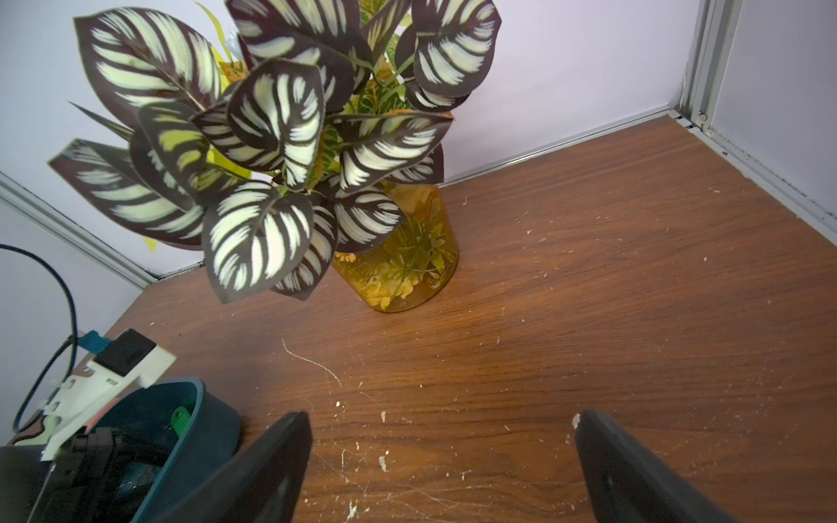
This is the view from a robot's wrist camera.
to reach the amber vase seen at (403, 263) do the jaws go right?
No.
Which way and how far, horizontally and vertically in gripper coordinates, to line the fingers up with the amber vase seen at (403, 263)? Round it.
Left: 3 centimetres; down: 5 centimetres.
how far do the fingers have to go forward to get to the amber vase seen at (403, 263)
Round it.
22 centimetres.
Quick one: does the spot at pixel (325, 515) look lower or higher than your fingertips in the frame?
Lower.
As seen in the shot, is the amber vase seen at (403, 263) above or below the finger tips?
Above.
